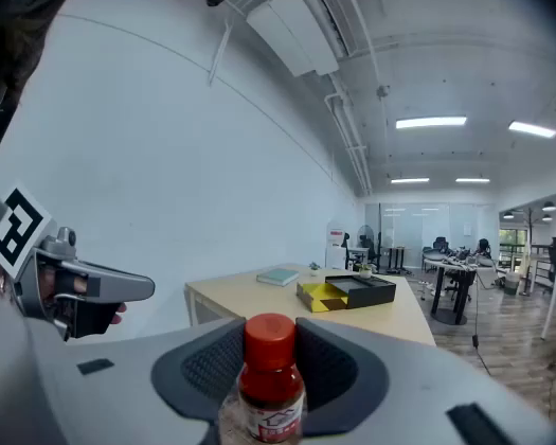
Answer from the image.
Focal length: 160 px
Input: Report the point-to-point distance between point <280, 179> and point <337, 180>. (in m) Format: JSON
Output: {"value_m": 2.41}
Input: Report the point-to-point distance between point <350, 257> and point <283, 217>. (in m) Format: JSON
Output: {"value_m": 2.76}
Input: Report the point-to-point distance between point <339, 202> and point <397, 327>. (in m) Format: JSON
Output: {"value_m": 3.45}
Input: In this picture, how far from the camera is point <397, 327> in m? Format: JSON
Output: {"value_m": 0.38}
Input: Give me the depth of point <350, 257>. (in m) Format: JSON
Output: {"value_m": 3.60}
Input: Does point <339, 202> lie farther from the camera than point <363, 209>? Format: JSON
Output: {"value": false}
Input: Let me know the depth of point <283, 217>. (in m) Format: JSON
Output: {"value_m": 1.60}
